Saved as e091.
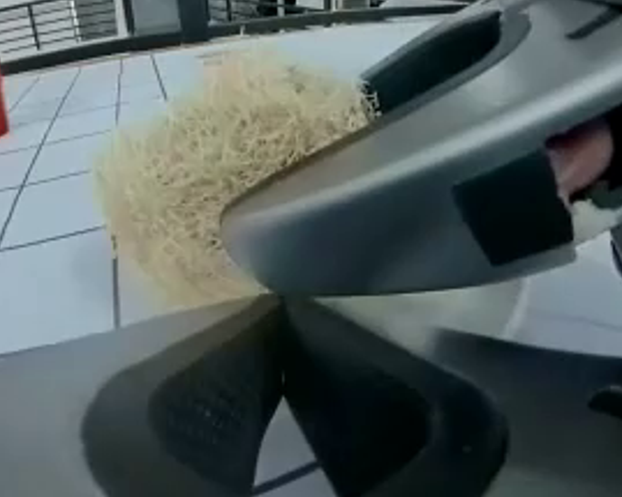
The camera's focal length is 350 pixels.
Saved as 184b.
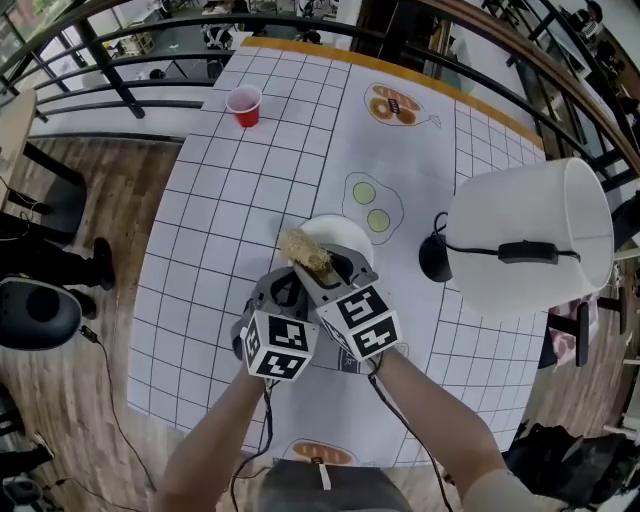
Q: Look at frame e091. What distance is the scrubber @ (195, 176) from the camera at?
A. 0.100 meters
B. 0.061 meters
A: A
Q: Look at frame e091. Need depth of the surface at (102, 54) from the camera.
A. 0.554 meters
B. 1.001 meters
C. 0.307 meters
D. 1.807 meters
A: A
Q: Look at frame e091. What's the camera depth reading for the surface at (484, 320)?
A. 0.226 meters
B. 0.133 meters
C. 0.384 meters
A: B
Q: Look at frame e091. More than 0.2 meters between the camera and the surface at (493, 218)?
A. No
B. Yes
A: A
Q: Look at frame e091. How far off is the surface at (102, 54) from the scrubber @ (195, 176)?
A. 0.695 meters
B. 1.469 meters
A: A
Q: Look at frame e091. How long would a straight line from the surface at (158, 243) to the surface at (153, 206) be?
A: 0.014 meters.
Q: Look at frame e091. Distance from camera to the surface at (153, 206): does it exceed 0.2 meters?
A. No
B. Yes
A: A
